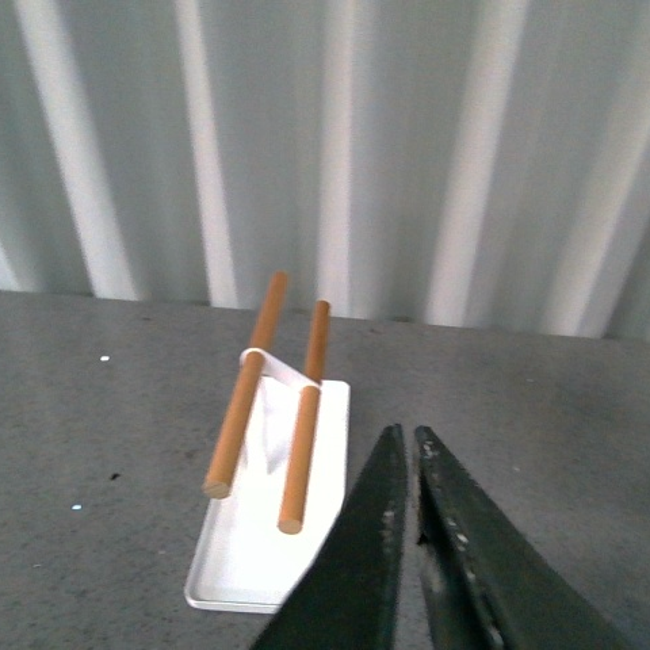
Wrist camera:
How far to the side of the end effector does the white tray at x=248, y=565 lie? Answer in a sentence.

The TCP must translate sideways to align with the white tray, by 8.5 cm left.

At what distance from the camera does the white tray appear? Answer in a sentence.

The distance from the camera to the white tray is 39.7 cm.

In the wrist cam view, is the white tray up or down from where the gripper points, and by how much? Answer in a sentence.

In end-effector coordinates, the vertical delta from the gripper's pointing axis to the white tray is 27.8 cm down.

